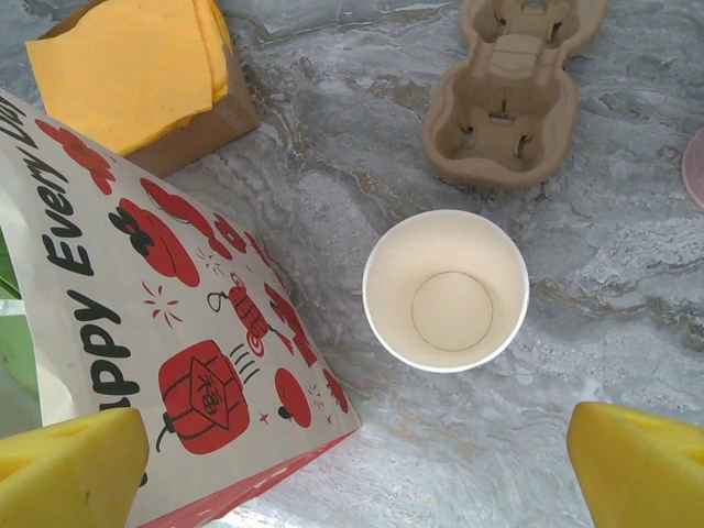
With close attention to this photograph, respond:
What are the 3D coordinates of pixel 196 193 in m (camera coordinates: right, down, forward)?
(-0.164, -0.075, 0.447)

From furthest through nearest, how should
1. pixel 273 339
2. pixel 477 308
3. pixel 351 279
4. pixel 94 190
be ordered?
pixel 351 279, pixel 477 308, pixel 273 339, pixel 94 190

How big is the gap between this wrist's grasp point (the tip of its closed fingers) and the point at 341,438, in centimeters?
23.6

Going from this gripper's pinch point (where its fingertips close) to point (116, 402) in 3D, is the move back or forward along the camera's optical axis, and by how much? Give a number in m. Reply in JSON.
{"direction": "forward", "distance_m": 0.041}

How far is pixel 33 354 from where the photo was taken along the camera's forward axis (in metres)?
0.124

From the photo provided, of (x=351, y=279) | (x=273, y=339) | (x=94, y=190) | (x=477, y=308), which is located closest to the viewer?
(x=94, y=190)

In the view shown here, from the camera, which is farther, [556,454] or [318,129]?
[318,129]

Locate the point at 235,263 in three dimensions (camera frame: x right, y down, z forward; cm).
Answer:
(-8.2, -0.1, 30.1)

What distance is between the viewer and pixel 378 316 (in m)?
0.251

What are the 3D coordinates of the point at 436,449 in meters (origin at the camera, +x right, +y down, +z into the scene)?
(0.064, 0.143, 0.330)

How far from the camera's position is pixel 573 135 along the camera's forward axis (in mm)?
355

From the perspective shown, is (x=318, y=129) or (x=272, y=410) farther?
(x=318, y=129)

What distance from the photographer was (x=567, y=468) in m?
0.304

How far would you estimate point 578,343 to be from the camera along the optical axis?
0.320 meters

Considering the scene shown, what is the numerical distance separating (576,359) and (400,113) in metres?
0.259

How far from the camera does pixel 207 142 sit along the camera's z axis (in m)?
0.433

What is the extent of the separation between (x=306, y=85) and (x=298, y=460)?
0.354m

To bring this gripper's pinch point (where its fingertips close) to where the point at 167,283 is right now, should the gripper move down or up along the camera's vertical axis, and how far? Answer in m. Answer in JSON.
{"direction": "up", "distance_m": 0.027}

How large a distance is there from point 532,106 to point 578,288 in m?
0.151

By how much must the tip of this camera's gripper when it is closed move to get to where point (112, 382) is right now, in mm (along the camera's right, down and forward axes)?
(-78, 2, 44)

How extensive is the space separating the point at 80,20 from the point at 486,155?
1.537ft

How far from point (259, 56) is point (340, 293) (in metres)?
0.282

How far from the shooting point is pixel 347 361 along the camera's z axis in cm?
36.5

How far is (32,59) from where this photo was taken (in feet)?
1.536

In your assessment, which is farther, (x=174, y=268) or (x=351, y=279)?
(x=351, y=279)

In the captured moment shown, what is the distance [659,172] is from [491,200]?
12.7cm

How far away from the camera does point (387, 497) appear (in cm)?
33.1
